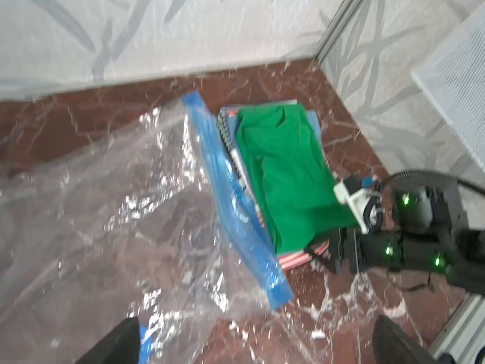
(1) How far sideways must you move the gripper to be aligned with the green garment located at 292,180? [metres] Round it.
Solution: Right: 0.07 metres
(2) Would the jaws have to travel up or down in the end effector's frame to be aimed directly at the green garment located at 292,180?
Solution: Down
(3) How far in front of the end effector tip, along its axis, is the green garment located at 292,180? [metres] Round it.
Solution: Approximately 0.35 metres
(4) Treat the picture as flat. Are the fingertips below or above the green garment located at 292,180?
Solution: Below
